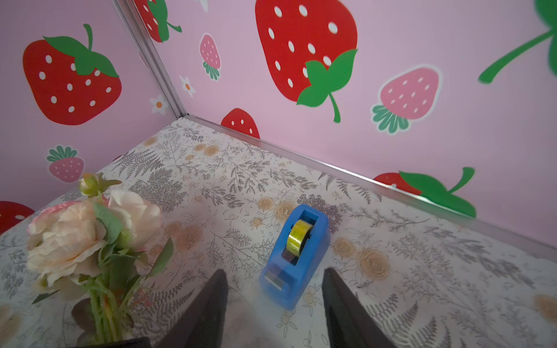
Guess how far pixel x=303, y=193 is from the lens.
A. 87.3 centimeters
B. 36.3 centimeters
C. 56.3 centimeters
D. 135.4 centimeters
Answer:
B
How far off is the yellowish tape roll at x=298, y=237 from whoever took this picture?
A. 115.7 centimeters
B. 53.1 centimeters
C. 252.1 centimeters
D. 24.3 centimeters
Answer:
D
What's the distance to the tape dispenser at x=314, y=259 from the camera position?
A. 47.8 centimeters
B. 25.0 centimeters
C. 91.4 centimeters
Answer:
B
